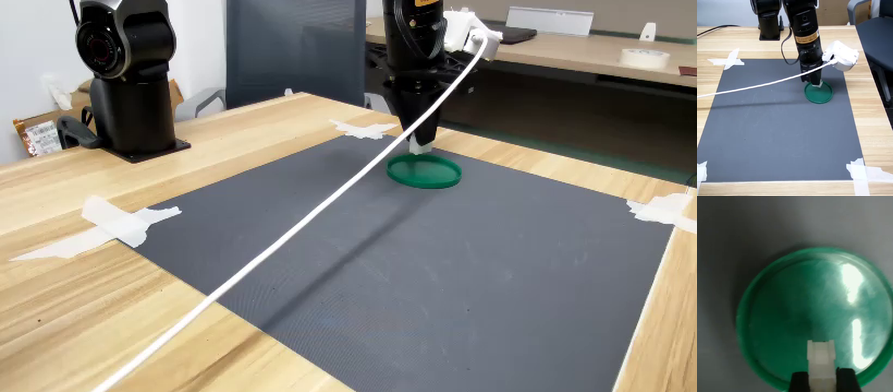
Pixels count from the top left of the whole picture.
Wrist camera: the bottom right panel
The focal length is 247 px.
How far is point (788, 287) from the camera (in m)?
0.136
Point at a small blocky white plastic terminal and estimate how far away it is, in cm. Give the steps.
Location: (821, 361)
Edge pixels: (809, 366), (834, 366)
Size in the image = 834 − 809 = 25 px
Actual size ≈ 1.0 cm
Depth = focal length × actual size ÷ size in the image = 247 × 1.0 ÷ 25 = 9.9 cm
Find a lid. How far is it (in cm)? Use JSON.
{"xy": [818, 318], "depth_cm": 14.2}
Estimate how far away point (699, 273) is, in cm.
13.5
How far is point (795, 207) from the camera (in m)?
0.127
